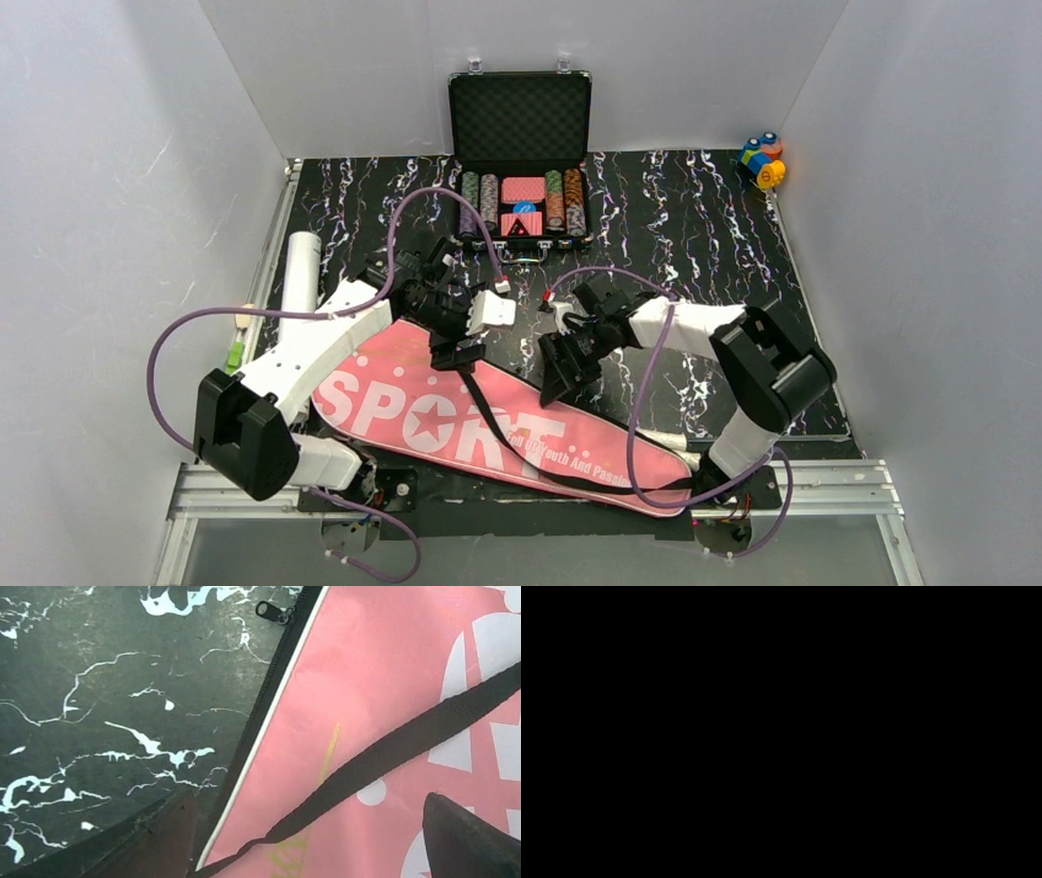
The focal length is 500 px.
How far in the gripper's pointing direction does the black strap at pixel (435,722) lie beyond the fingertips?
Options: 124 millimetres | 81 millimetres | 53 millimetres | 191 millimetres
81 millimetres

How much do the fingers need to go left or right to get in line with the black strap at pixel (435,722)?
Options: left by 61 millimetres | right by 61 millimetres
right by 61 millimetres

